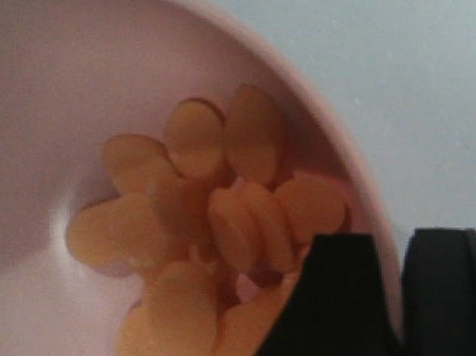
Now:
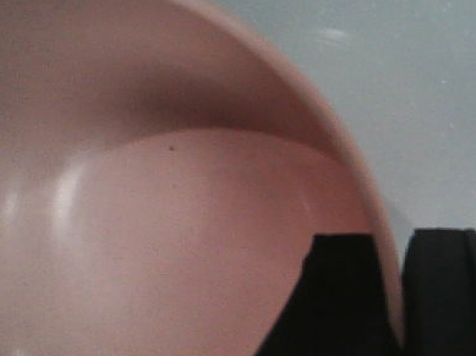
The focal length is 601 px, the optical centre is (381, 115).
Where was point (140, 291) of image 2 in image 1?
out of view
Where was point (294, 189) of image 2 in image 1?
out of view
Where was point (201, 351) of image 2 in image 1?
out of view
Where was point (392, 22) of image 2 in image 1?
hidden
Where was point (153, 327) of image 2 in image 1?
out of view
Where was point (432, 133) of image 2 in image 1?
hidden
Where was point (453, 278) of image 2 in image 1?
on the gripper
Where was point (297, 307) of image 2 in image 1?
on the gripper
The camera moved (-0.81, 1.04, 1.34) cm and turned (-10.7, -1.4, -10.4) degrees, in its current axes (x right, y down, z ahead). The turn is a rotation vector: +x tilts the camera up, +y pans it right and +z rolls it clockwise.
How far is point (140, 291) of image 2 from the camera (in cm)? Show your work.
Match in image 1: out of view, so can't triangulate
Depth by eye ≈ 15.9 cm
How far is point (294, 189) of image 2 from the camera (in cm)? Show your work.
Match in image 1: out of view, so can't triangulate
Depth by eye ≈ 16.1 cm
